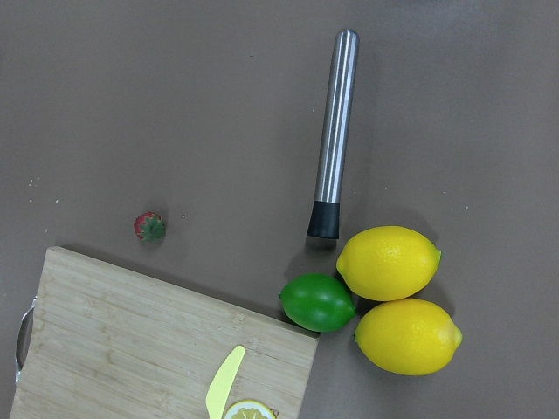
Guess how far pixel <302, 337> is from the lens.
0.403 metres.

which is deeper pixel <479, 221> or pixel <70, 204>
Pixel <70, 204>.

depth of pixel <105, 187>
0.473 metres.

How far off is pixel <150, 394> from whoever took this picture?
0.437 metres.

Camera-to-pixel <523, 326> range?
0.373 metres.

